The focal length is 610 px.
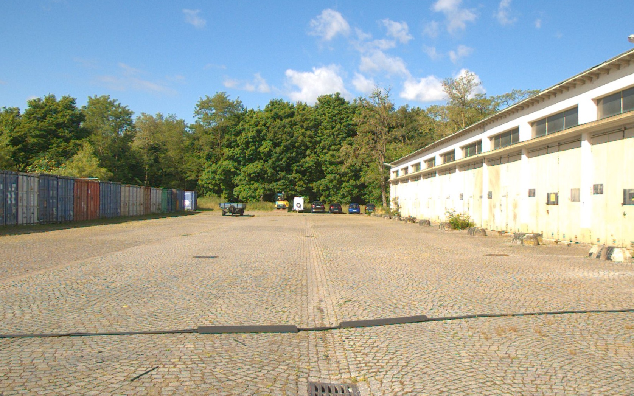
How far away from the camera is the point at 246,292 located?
10261 millimetres

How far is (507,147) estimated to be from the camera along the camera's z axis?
2859 centimetres

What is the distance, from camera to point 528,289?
10.4 m

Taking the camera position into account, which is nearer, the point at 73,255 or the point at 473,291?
the point at 473,291

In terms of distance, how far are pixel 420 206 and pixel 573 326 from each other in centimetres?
4421

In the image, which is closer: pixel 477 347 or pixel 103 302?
pixel 477 347

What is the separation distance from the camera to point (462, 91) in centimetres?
7292

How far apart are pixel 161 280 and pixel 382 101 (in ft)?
218

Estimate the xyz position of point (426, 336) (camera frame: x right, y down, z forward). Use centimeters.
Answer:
(127, 153, 708)

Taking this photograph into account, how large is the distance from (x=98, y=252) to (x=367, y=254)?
309 inches

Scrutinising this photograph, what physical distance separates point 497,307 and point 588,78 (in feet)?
48.6

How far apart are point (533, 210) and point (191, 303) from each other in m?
20.8

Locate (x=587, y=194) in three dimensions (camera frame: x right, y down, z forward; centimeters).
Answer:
(942, -13, 2113)

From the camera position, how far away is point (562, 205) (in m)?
23.5

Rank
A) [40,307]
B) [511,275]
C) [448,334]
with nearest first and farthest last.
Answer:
[448,334], [40,307], [511,275]

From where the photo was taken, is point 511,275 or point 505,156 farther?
point 505,156

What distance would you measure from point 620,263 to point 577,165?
8.66 meters

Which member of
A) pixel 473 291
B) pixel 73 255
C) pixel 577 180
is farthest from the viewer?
pixel 577 180

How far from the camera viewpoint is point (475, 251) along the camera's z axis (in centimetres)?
1832

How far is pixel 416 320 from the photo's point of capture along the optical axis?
7985 millimetres

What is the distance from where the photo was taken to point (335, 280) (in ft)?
40.2

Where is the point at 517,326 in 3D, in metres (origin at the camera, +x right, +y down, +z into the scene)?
(2.45, 1.50, 7.41)

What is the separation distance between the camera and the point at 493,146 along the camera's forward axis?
33009mm
